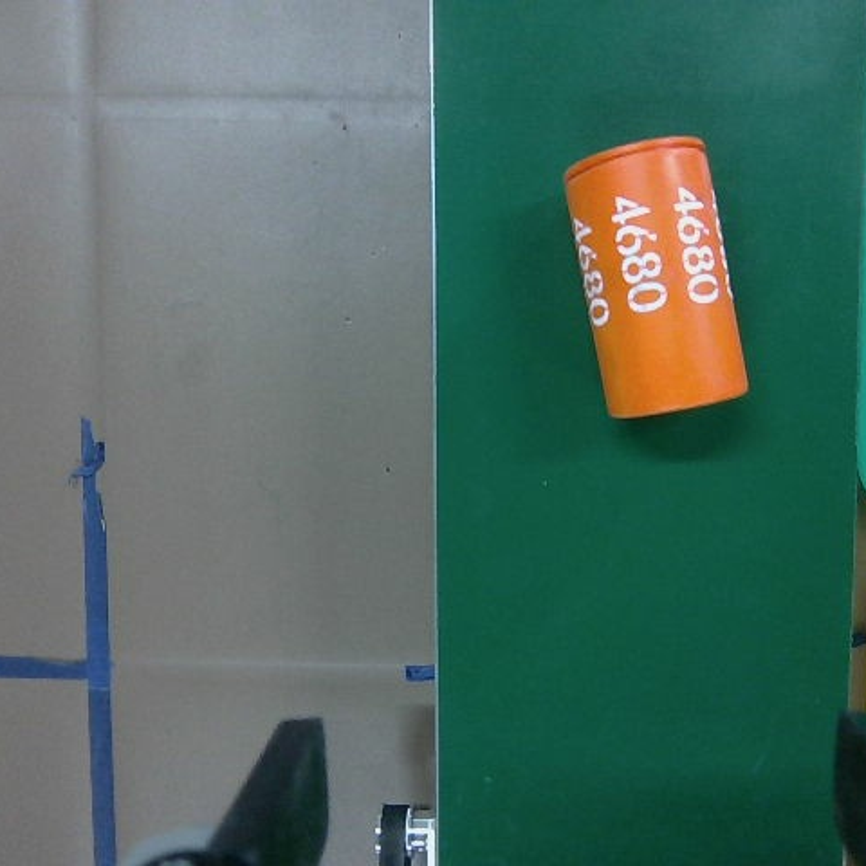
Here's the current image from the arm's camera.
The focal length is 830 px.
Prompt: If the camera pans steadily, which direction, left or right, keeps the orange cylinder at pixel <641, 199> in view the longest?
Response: right

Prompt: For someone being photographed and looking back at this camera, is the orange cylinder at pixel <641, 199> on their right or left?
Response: left

